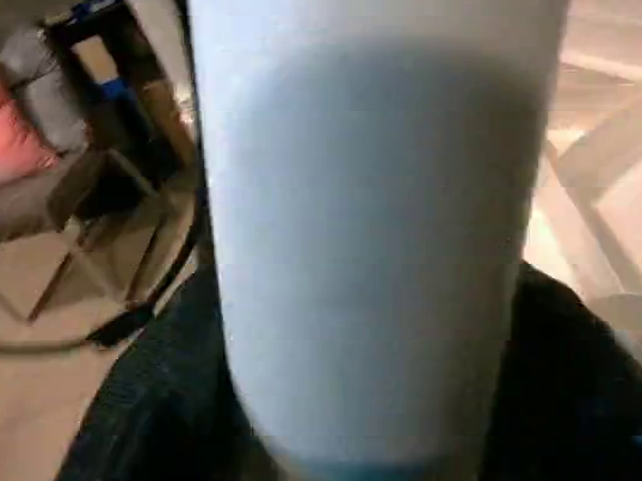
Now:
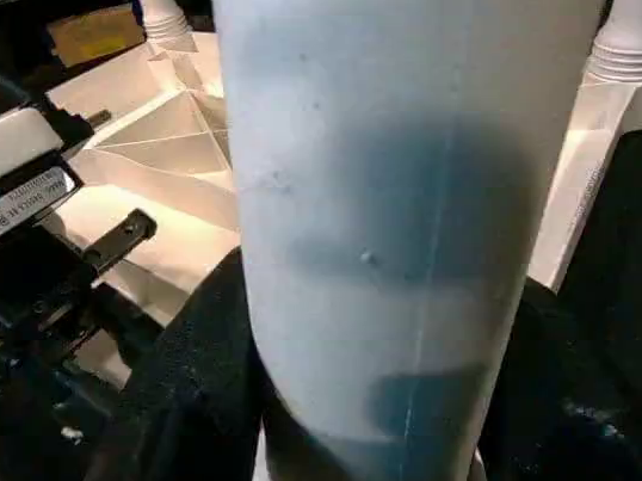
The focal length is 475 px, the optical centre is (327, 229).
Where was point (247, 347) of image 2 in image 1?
on the gripper
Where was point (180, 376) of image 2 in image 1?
on the gripper
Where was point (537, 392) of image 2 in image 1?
on the gripper
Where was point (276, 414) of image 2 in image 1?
on the gripper
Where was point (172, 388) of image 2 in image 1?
on the gripper
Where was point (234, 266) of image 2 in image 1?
on the gripper
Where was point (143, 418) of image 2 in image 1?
on the gripper
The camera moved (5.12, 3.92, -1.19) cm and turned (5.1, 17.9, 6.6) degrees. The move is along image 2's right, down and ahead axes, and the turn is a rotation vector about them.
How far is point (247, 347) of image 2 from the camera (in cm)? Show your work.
Match in image 1: it moves with the camera, so can't triangulate
Depth ≈ 7.2 cm
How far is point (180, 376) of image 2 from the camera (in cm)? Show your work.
Match in image 1: it moves with the camera, so can't triangulate
Depth ≈ 6.6 cm
